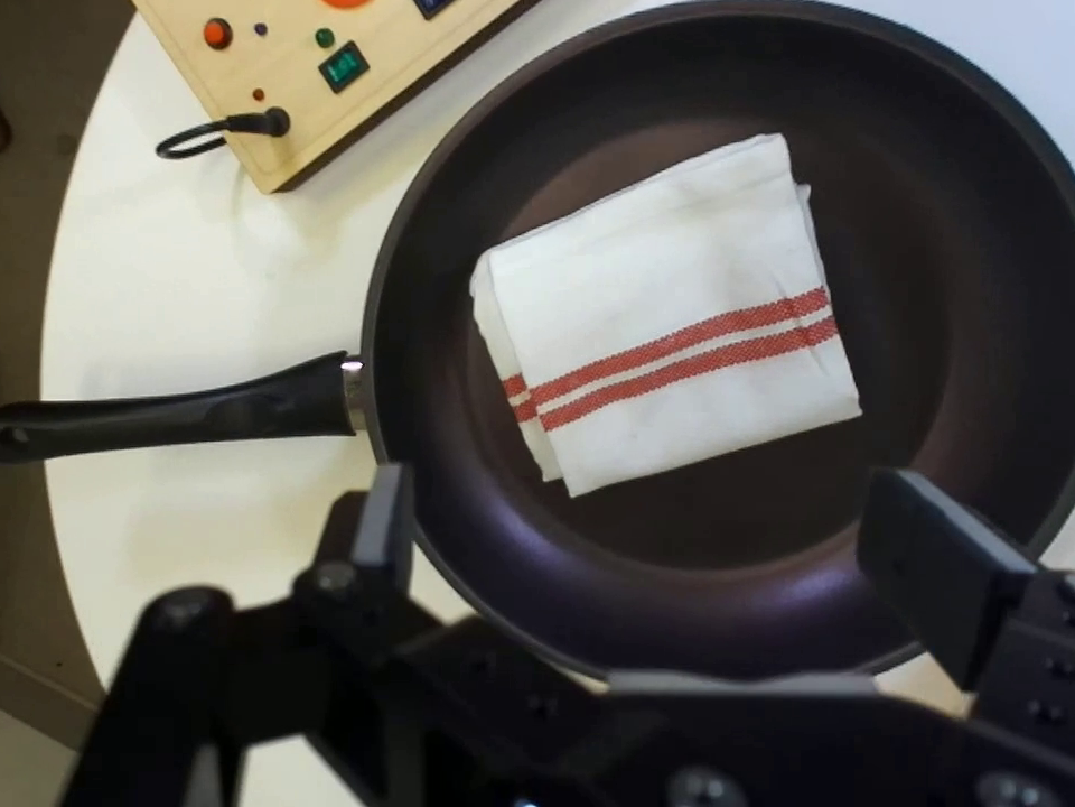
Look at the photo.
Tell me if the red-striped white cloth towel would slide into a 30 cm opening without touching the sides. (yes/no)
Yes.
